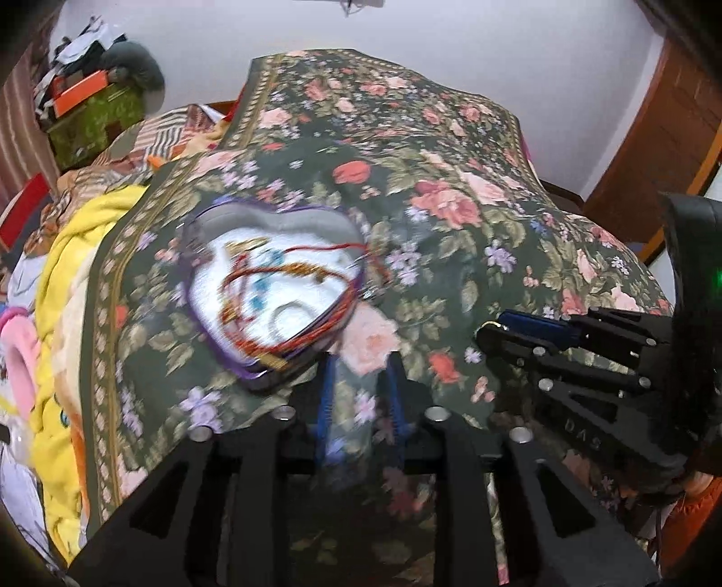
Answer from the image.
Operator: What's the camera's distance to pixel (502, 153)? Give it in meters. Answer in JSON.
Robot: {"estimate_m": 0.591}
Operator: What's the camera's distance to pixel (306, 215)? Give it in meters. Answer in JSON.
Robot: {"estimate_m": 0.159}
Operator: What's the camera's distance to pixel (320, 510)? Give it in meters. Answer in JSON.
Robot: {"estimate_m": 0.089}
Operator: What's the camera's distance to pixel (467, 281)? Give it in meters. Answer in JSON.
Robot: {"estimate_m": 0.179}
Operator: What's the camera's distance to pixel (576, 426)? Give it in meters. Answer in JSON.
Robot: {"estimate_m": 0.074}
Operator: What's the camera's distance to pixel (278, 360)? Give it in meters. Answer in JSON.
Robot: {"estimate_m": 0.117}
